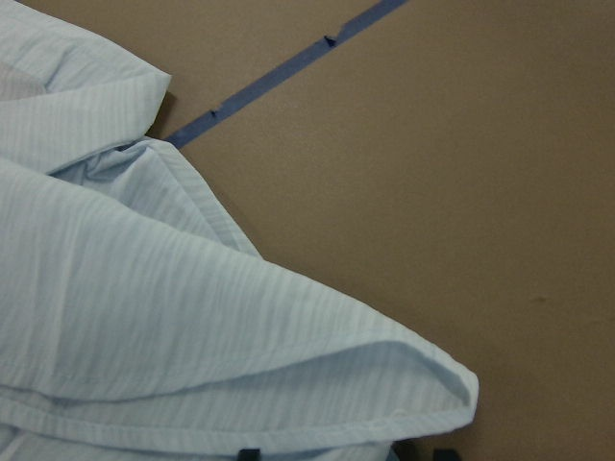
Prompt: which is nearer, point (160, 283) or point (432, 178)
Response: Point (160, 283).

Prompt: what is distance of point (212, 350) to the camera
(Unit: cm)
Response: About 17.0 cm.

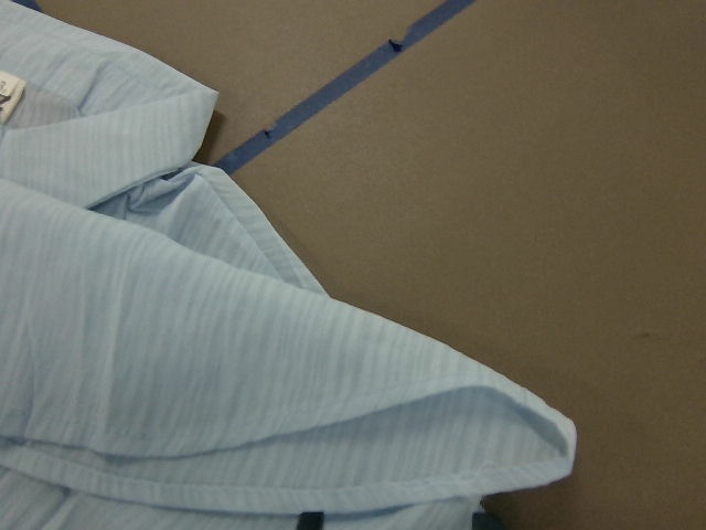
Prompt: what is distance of point (574, 395) to the camera
(Unit: cm)
Response: About 17.9 cm.

